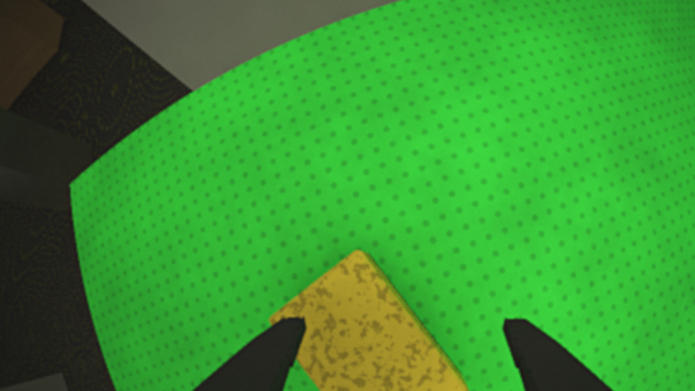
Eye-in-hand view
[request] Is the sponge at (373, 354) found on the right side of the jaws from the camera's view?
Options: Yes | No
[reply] No
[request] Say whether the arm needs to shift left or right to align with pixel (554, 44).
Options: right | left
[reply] right
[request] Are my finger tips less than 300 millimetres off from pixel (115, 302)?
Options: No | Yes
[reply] Yes
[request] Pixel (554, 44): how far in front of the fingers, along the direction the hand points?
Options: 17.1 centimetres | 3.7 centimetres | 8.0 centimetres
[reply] 17.1 centimetres
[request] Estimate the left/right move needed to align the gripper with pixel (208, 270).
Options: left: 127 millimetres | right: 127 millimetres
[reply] left: 127 millimetres
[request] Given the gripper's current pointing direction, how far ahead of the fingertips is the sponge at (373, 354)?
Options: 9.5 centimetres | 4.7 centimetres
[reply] 4.7 centimetres
